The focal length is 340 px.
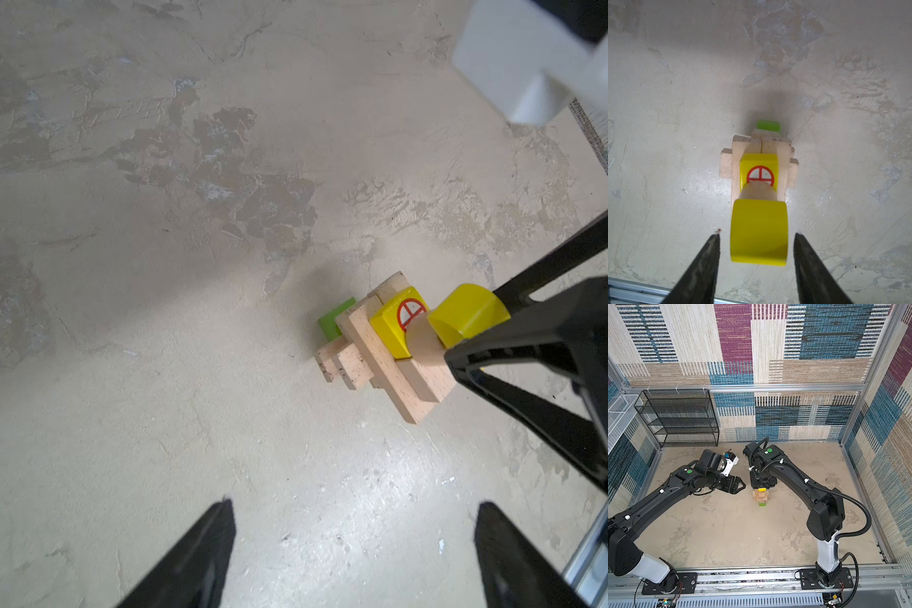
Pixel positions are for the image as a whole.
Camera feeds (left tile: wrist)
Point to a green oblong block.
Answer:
(335, 318)

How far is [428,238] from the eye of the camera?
0.352m

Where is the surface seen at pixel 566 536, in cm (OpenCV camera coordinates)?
(27.0, 22.3, 31.9)

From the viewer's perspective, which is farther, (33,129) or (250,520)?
(33,129)

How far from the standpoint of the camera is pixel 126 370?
0.271 m

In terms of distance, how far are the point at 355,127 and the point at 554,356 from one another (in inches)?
13.33

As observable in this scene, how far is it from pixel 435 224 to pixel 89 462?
13.88 inches

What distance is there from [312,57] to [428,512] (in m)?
0.441

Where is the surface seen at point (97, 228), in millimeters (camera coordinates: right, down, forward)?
(-153, -55, 286)

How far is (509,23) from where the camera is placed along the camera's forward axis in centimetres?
6.8

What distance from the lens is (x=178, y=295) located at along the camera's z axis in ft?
0.946

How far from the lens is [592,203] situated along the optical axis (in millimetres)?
429

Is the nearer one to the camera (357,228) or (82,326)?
(82,326)

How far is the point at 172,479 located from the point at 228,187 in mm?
220

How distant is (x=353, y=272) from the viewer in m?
0.325

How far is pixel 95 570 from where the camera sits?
24.6 cm

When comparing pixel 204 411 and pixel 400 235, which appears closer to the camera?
pixel 204 411

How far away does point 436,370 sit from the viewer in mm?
190
